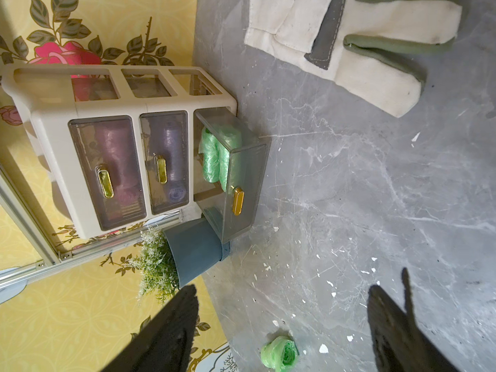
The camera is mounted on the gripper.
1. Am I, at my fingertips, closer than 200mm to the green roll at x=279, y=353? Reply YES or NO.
NO
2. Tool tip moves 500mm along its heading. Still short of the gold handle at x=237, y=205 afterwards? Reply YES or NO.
NO
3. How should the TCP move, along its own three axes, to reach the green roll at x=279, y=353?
Right by 3mm, down by 372mm, forward by 167mm
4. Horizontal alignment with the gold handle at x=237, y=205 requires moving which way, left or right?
Left
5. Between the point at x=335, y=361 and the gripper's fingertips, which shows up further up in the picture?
The gripper's fingertips
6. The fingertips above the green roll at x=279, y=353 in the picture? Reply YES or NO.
YES
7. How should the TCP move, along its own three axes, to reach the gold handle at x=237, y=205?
Left by 63mm, down by 133mm, forward by 242mm
